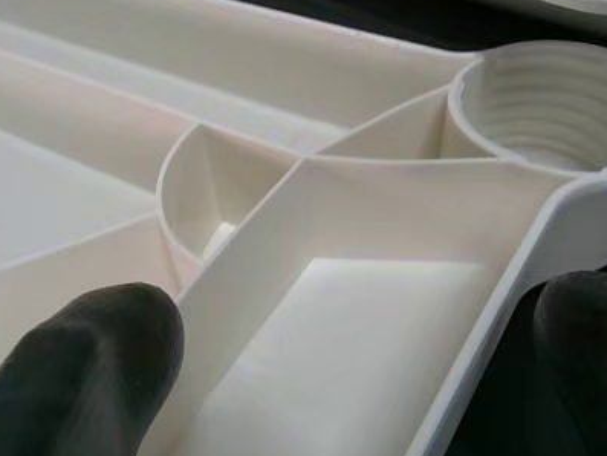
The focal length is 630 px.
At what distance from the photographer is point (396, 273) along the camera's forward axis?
16.7 cm

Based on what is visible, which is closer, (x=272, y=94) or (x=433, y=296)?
(x=433, y=296)

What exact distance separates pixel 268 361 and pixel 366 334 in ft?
0.08

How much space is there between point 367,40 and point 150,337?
0.14m

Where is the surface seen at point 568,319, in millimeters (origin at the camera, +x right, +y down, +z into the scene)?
(41, 14, 94)

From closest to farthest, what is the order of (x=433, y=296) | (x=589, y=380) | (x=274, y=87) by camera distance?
(x=589, y=380) < (x=433, y=296) < (x=274, y=87)

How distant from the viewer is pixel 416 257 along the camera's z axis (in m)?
0.17

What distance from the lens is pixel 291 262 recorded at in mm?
171

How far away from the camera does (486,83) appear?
190mm

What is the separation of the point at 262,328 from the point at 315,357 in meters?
0.02

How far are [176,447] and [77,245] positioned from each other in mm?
54

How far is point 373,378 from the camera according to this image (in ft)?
0.48

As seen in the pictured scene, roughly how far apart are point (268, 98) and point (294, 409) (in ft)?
0.43

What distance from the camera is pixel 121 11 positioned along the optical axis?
0.25 meters

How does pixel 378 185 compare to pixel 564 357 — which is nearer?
pixel 564 357

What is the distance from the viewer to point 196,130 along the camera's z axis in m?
0.18

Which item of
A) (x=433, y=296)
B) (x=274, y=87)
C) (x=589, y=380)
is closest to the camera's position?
(x=589, y=380)

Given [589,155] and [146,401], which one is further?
[589,155]

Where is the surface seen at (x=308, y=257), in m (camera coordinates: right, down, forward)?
(0.001, 0.008, 0.172)

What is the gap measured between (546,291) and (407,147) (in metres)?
0.09

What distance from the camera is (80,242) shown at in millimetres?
150

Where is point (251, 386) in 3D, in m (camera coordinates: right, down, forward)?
(-0.013, 0.039, 0.149)

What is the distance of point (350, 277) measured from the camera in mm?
168
